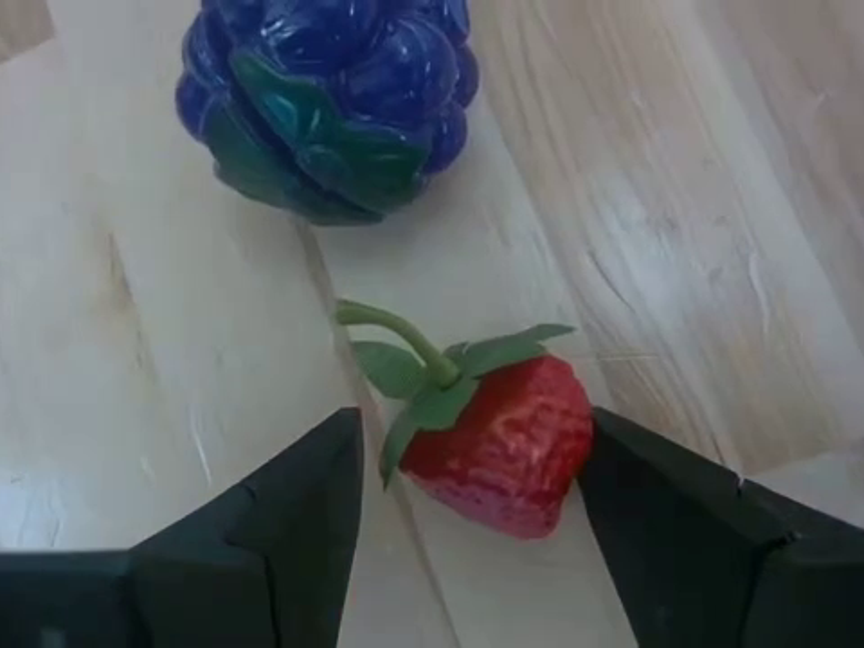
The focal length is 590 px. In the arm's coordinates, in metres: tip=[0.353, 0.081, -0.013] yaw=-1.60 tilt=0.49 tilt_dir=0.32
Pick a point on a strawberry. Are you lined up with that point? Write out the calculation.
Strawberry: pixel (492, 431)
Spot straight below the gripper: (472, 426)
Gap right in the picture: about 0.005 m
Gap up in the picture: about 0.000 m
Picture right, in the arm's axes = (cos(yaw), sin(yaw)) = (cos(-1.60), sin(-1.60)) = (-0.029, -1.000)
Picture up, in the arm's axes = (-sin(yaw), cos(yaw)) = (1.000, -0.029)
Move = gap right * picture right + gap up * picture up = 0.005 * (-0.029, -1.000) + 0.000 * (1.000, -0.029) = (0.000, -0.005) m
New position = tip + move = (0.353, 0.081) + (0.000, -0.005) = (0.353, 0.076) m
Distance to move = sqrt(0.000^2 + (-0.005)^2) = 0.005 m
Lined up (within 0.02 m)? 0.005 < 0.02, so yes
